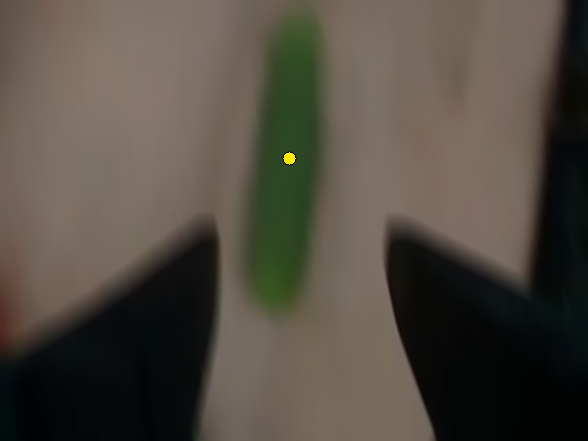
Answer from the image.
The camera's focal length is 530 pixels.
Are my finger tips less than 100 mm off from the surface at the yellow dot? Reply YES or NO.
NO
